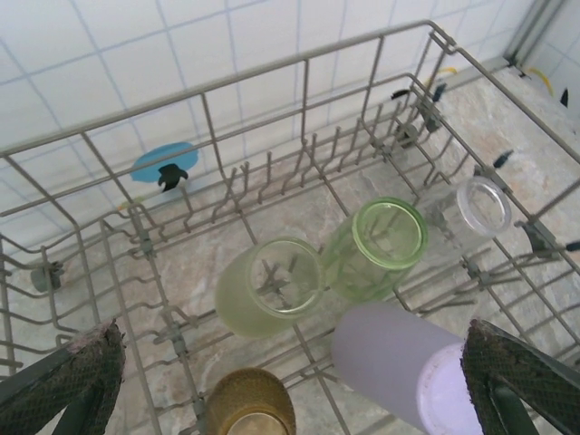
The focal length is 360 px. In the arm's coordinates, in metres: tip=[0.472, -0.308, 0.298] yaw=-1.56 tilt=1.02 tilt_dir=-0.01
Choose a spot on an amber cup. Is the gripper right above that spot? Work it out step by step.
Amber cup: pixel (249, 403)
Going straight down, the gripper lands at: (286, 399)
Error right in the image ≈ -0.025 m
Error up in the image ≈ -0.005 m
Image right, in the arm's axes = (cos(yaw), sin(yaw)) = (cos(-1.56), sin(-1.56)) = (0.011, -1.000)
Image up, in the arm's axes = (-sin(yaw), cos(yaw)) = (1.000, 0.011)
Move = error right × image right + error up × image up = -0.025 × (0.011, -1.000) + (-0.005) × (1.000, 0.011) = (-0.005, 0.025) m
Goal = tip + move = (0.472, -0.308) + (-0.005, 0.025) = (0.467, -0.283) m
Length of the move = √((-0.005)² + 0.025²) = 0.025 m
Lined up (within 0.02 m)? 0.025 ≥ 0.02, so no
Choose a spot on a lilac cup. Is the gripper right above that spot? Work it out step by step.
Lilac cup: pixel (399, 361)
Going straight down, the gripper lands at: (286, 399)
Error right in the image ≈ 0.073 m
Error up in the image ≈ 0.018 m
Image right, in the arm's axes = (cos(yaw), sin(yaw)) = (cos(-1.56), sin(-1.56)) = (0.011, -1.000)
Image up, in the arm's axes = (-sin(yaw), cos(yaw)) = (1.000, 0.011)
Move = error right × image right + error up × image up = 0.073 × (0.011, -1.000) + 0.018 × (1.000, 0.011) = (0.019, -0.073) m
Goal = tip + move = (0.472, -0.308) + (0.019, -0.073) = (0.491, -0.381) m
Length of the move = √(0.019² + (-0.073)²) = 0.075 m
Lined up (within 0.02 m)? 0.075 ≥ 0.02, so no
